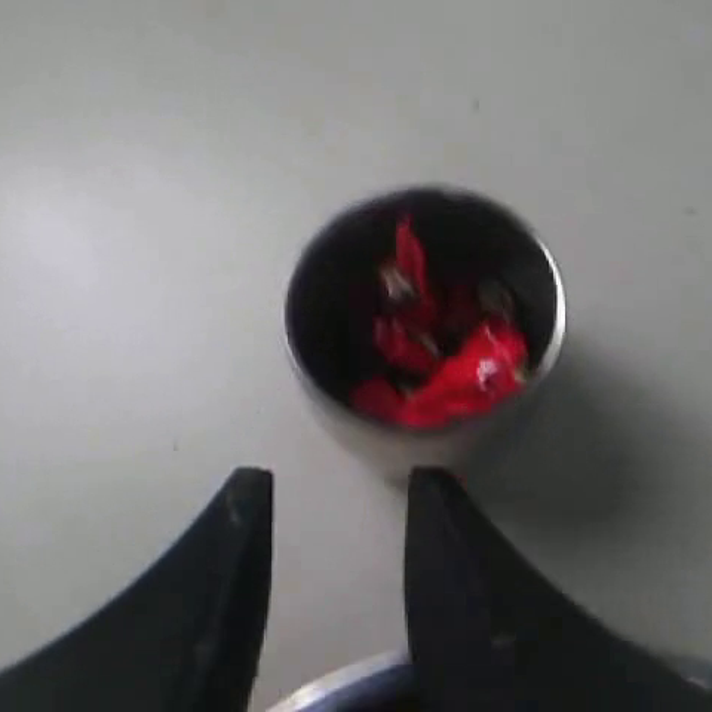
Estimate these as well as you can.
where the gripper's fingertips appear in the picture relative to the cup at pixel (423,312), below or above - below
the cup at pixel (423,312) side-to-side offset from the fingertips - 2.1 centimetres to the right
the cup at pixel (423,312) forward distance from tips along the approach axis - 7.7 centimetres
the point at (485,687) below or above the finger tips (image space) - below
